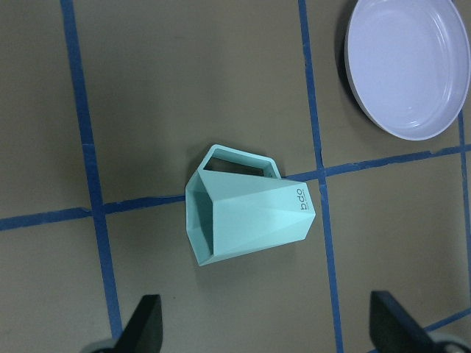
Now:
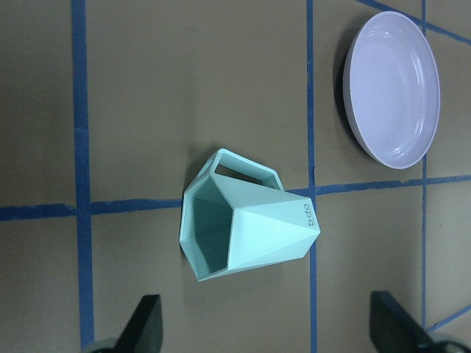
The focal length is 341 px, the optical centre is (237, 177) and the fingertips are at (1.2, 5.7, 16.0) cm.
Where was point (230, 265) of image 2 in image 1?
[215, 252]
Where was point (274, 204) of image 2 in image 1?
[259, 192]
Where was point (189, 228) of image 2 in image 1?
[193, 219]
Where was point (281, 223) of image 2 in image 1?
[267, 210]
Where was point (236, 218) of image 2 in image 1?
[216, 209]
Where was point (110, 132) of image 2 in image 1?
[113, 142]
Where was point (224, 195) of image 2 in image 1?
[207, 189]
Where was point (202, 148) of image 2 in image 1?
[200, 146]
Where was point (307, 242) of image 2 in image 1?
[304, 224]
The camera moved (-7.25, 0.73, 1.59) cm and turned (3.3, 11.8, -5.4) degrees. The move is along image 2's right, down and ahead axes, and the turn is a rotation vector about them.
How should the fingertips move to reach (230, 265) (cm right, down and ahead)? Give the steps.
Same point in image 1: (215, 252)
Lens distortion: small
Without the rotation = (215, 252) rotated by (-3.3, -11.8, 5.4) degrees = (133, 270)
Parallax in x = 133 - 230 = -97 px
Pixels from centre = 133 - 237 = -104 px
Depth = (focal length · move right - pixels from centre · move ahead) / parallax = (341 · (-7.25) - (-104) · 1.59) / (-97) = (-2472.25 - (-165.36)) / (-97) = -2306.89 / (-97) = 23.8 cm
Right of the camera = (x - centre x) · depth / focal length = (230 - 237) · 23.8 / 341 = -0.5 cm
Down from the camera = (y - centre y) · depth / focal length = (265 - 177) · 23.8 / 341 = 6.1 cm
From the fingertips = (right, down, depth) - fingertips = (-0.5, 6.1, 23.8) - (1.2, 5.7, 16.0) = (-1.7, 0.4, 7.8) cm
Would closing now pinch that exact spot? no
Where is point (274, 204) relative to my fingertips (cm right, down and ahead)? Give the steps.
Same point in image 1: (259, 192)
Lens distortion: small
Without the rotation = (259, 192) rotated by (-3.3, -11.8, 5.4) degrees = (186, 211)
Parallax in x = 186 - 274 = -88 px
Pixels from centre = 186 - 237 = -51 px
Depth = (focal length · move right - pixels from centre · move ahead) / parallax = (341 · (-7.25) - (-51) · 1.59) / (-88) = (-2472.25 - (-81.09)) / (-88) = -2391.16 / (-88) = 27.2 cm
Right of the camera = (x - centre x) · depth / focal length = (274 - 237) · 27.2 / 341 = 3.0 cm
Down from the camera = (y - centre y) · depth / focal length = (204 - 177) · 27.2 / 341 = 2.2 cm
From the fingertips = (right, down, depth) - fingertips = (3.0, 2.2, 27.2) - (1.2, 5.7, 16.0) = (1.8, -3.5, 11.2) cm
Would closing now pinch that exact spot? no
